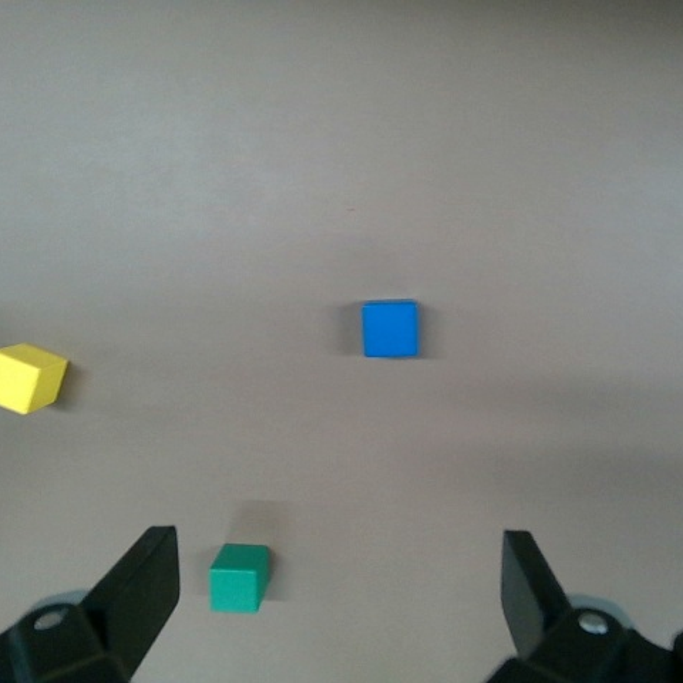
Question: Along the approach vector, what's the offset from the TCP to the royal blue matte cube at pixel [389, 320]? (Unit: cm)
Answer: 35.0cm.

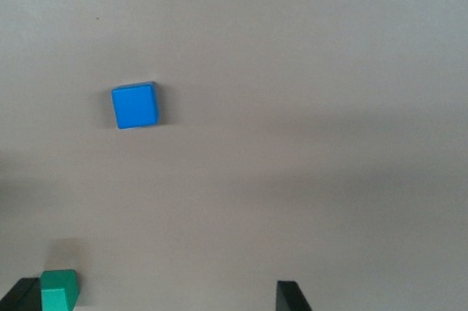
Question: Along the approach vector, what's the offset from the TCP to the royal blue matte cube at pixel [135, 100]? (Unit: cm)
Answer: 33.8cm.

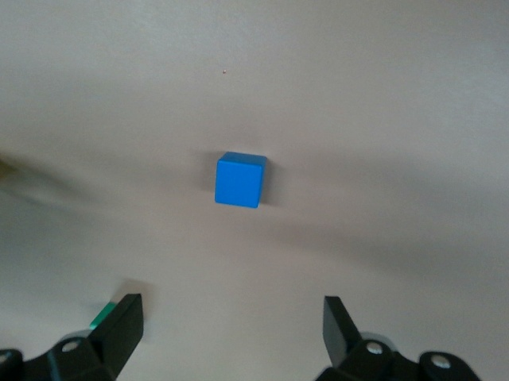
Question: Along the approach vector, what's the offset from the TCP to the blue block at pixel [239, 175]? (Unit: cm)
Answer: 17.4cm.

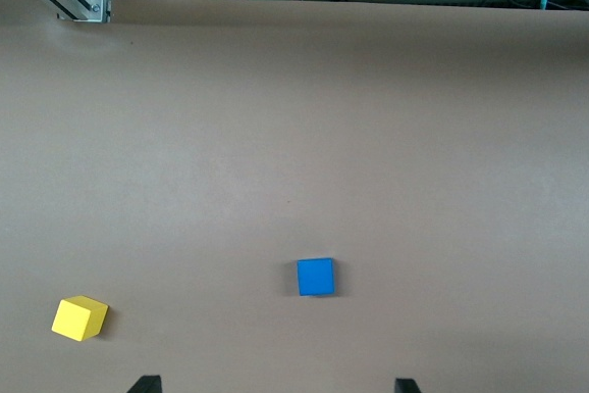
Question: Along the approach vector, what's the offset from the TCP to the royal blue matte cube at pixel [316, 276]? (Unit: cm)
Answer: 39.1cm.

